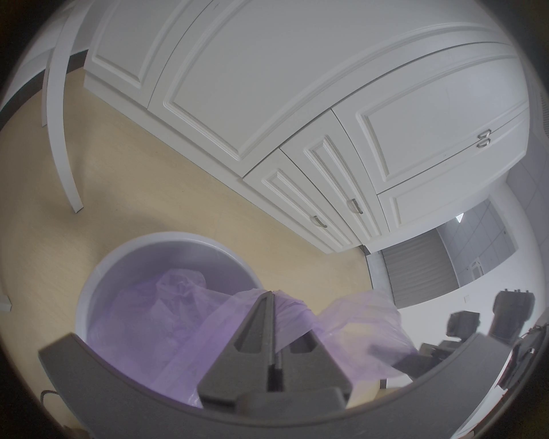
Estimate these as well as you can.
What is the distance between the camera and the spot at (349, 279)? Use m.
It's about 1.221 m away.
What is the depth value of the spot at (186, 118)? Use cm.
It's 34.4 cm away.
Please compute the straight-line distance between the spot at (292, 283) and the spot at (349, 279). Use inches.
It comes to 35.1 in.
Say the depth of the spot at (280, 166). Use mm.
472 mm from the camera.
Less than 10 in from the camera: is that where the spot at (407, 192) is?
No.
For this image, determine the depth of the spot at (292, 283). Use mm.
626 mm from the camera.
